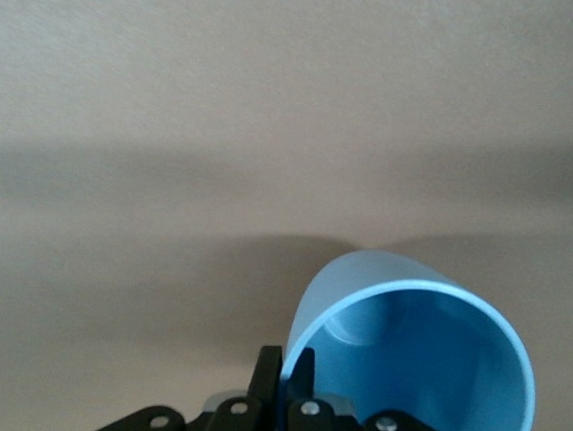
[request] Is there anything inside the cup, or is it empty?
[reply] The cup looks empty.
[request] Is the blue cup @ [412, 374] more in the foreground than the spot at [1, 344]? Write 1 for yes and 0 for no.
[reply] 1
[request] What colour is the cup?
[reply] Light blue
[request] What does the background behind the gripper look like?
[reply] It is a plain beige-grey surface with soft shadows across it.
